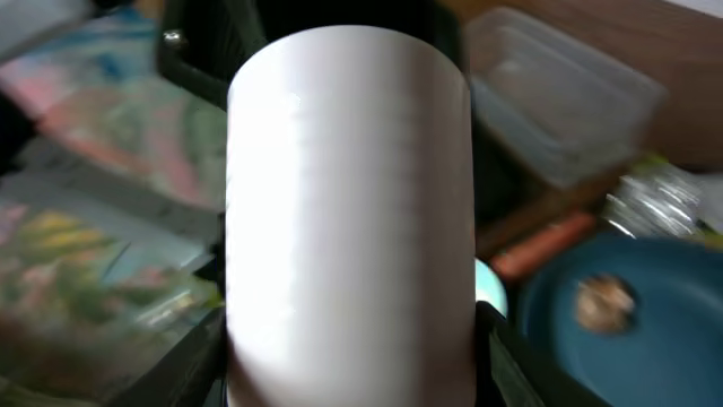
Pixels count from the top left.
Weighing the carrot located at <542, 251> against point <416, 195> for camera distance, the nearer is point <416, 195>.
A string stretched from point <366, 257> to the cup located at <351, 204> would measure 1 centimetre.
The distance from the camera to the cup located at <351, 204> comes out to 7 centimetres.
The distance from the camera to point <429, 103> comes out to 8 centimetres.
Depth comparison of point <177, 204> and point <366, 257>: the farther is point <177, 204>.
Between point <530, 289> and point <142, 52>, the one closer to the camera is point <530, 289>.
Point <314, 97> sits 8 centimetres from the camera.
